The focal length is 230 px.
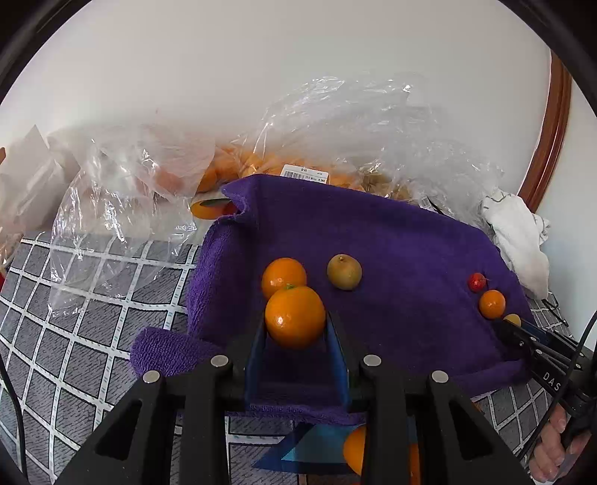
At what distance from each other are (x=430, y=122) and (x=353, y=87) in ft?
0.56

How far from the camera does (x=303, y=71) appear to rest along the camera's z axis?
0.825 ft

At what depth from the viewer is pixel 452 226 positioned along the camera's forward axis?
25.1 cm

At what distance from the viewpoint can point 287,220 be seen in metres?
0.22

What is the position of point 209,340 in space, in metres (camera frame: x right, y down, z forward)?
(-0.041, 0.040, 0.101)

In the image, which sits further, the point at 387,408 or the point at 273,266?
the point at 273,266

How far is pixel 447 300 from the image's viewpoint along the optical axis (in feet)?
0.61

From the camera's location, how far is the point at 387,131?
0.937 ft

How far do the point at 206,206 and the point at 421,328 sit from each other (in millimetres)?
244

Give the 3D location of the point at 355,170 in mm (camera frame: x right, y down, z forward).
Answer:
(86, -124, 299)

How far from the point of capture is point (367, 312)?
0.17m

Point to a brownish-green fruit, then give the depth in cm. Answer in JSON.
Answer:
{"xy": [343, 271], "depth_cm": 16.5}

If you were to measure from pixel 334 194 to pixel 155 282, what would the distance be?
0.627ft

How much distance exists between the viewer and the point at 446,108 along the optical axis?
277 millimetres

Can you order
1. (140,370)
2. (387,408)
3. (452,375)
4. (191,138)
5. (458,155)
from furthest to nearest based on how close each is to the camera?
1. (458,155)
2. (191,138)
3. (452,375)
4. (140,370)
5. (387,408)

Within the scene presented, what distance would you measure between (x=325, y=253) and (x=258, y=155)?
0.525ft

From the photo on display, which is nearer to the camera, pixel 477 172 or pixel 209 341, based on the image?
pixel 209 341

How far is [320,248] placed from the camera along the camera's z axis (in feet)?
0.69

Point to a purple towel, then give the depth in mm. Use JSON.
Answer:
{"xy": [392, 238], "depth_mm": 243}
